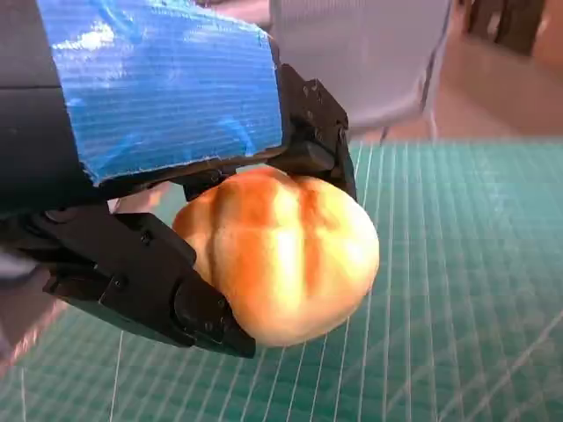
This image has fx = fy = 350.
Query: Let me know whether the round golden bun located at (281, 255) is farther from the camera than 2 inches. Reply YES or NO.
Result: YES
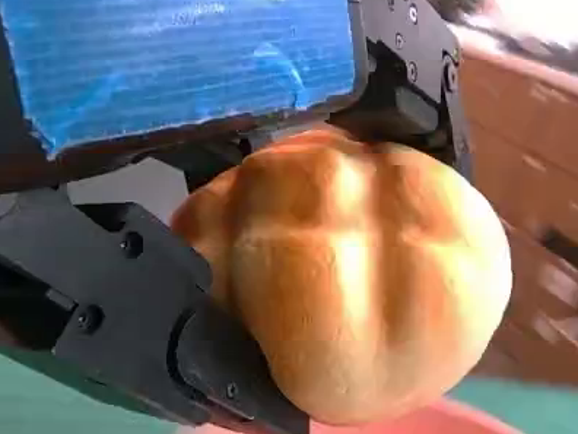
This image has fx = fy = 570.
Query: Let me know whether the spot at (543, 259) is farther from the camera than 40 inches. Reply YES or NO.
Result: YES
